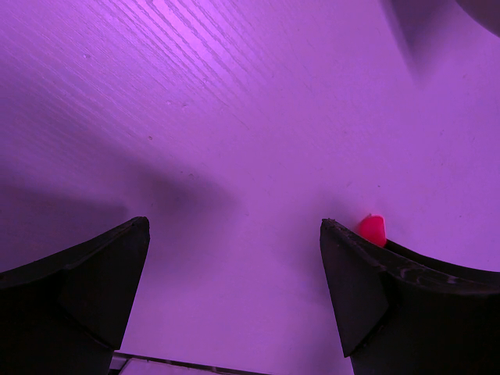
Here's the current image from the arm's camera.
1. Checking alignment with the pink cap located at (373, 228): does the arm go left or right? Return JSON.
{"answer": "right"}
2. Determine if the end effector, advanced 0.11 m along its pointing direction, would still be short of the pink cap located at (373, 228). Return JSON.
{"answer": false}
